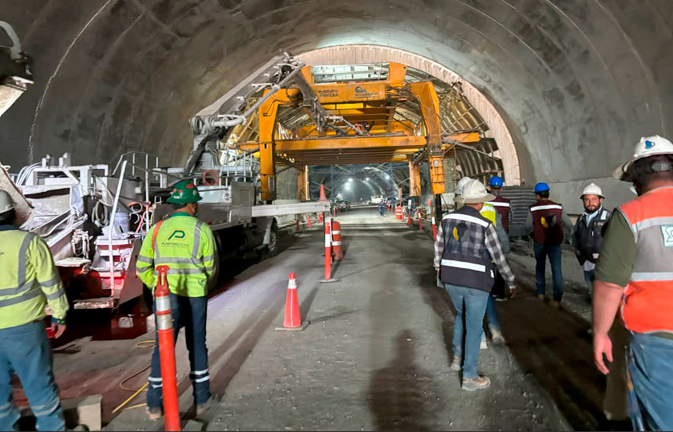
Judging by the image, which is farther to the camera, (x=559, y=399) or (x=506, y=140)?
(x=506, y=140)

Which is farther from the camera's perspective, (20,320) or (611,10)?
(611,10)

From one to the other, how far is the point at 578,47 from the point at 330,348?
27.9ft

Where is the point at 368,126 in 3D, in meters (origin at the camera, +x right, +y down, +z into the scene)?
(1.71, -4.70, 20.61)

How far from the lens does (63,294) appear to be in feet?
9.16

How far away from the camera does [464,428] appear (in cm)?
282

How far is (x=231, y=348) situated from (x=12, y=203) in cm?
263

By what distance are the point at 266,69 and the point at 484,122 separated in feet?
28.6

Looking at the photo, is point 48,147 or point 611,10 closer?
point 611,10

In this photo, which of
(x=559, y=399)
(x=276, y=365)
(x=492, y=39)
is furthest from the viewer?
(x=492, y=39)

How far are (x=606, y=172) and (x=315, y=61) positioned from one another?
11.9 meters

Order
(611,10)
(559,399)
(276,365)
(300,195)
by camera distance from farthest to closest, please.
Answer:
(300,195) → (611,10) → (276,365) → (559,399)

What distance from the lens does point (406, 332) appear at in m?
4.82

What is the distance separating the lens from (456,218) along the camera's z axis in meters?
3.42

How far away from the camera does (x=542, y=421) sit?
9.57ft

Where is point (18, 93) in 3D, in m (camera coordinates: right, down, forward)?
(-2.73, -1.05, 3.35)

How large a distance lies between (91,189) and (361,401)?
472 cm

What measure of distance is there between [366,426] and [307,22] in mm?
13237

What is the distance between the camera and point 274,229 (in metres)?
12.3

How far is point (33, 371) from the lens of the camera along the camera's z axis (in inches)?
102

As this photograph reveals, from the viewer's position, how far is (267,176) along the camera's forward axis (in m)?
13.3

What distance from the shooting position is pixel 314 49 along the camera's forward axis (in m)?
16.5

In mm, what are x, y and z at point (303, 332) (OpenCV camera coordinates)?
(-419, 1470, 4906)
